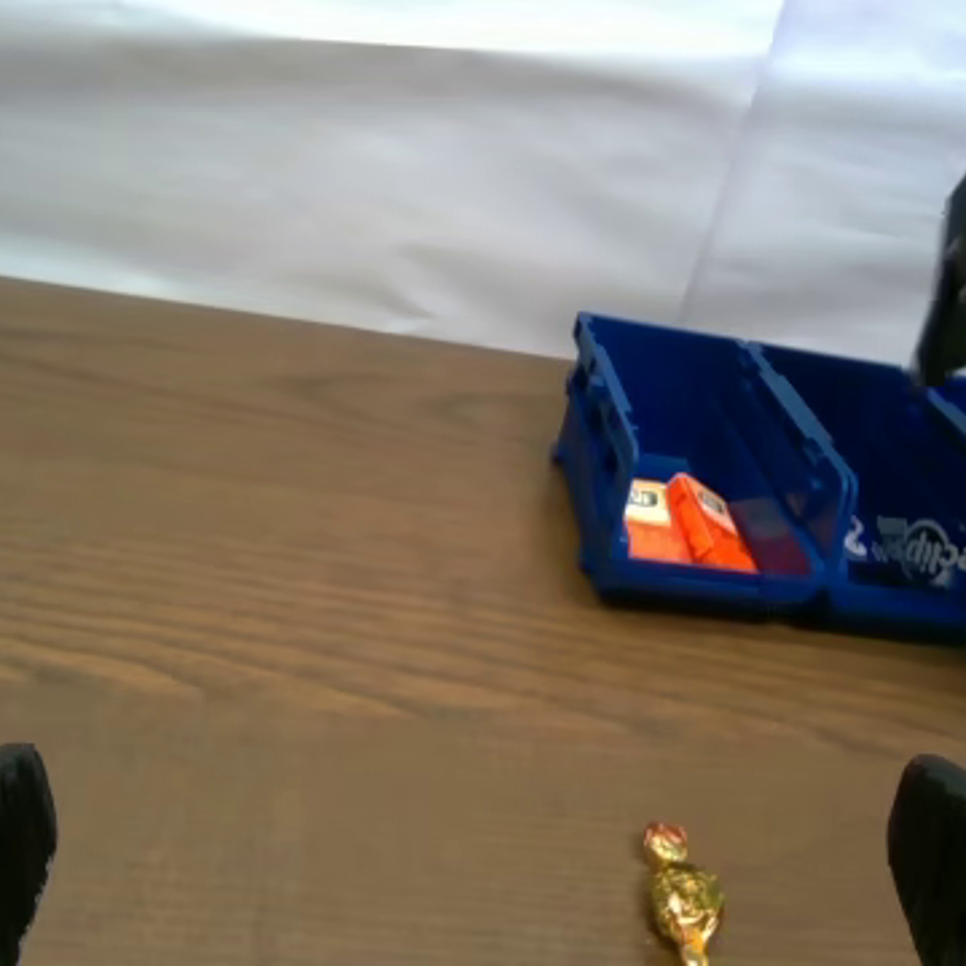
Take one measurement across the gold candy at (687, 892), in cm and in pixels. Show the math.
True size ≈ 2.2 cm
Edge pixels: (649, 896), (719, 889)
Size in the image = √((719 - 649)² + (896 - 889)²) = 70 px
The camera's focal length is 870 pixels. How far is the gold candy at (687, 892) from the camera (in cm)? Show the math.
Depth = focal length · true size / size in the image = 870 · 2.2 / 70 = 27.3 cm
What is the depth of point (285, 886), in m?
0.261
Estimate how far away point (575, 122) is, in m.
0.534
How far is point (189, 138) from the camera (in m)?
0.540
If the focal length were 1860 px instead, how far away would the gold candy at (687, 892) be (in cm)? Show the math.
Depth = focal length · true size / size in the image = 1860 · 2.2 / 70 = 58.5 cm
